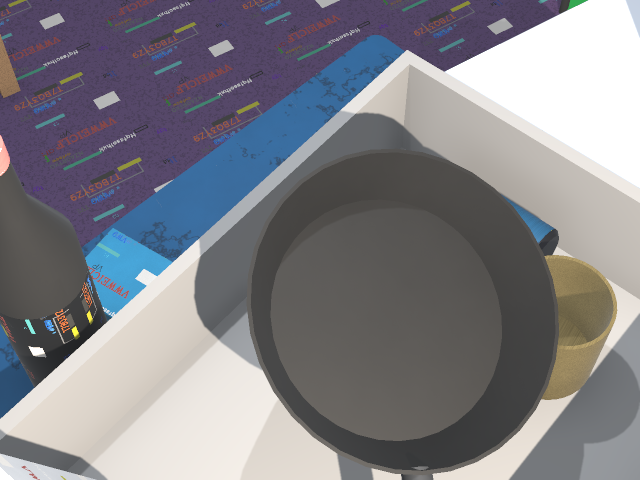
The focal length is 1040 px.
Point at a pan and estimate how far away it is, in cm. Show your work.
Position in the image: (402, 312)
Opposite edges: (285, 194), (520, 429)
Span in the image = √((520 - 285)² + (429 - 194)²) = 332 px
Real span ≈ 23.9 cm
Distance = focal length × real span / span in the image = 1040 × 23.9 / 332 = 74.9 cm
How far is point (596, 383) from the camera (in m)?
0.88
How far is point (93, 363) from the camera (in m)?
0.78
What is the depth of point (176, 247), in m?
0.96
